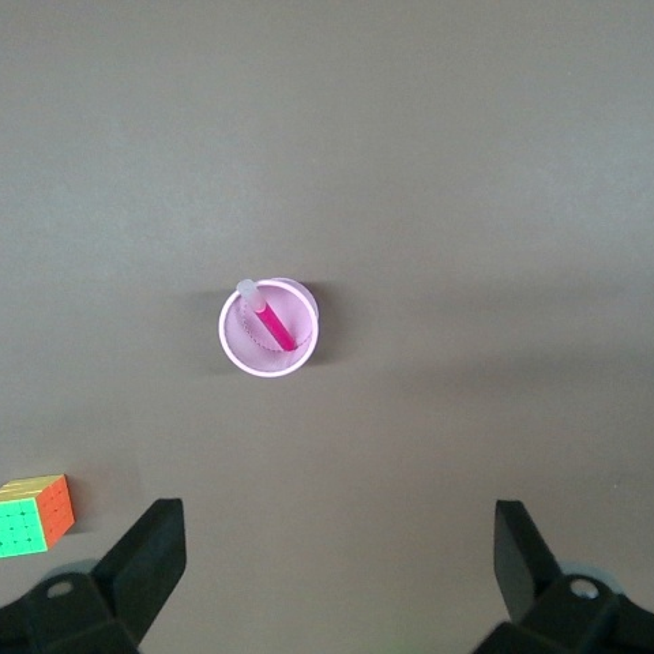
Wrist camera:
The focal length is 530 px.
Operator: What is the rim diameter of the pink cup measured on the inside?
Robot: 8.4 cm
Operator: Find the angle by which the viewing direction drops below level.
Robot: 82 degrees
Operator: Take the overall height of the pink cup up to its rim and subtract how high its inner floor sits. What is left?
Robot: 8.9 cm
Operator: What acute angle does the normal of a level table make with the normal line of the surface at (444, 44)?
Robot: 0 degrees
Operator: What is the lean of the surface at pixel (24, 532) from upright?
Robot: 89 degrees
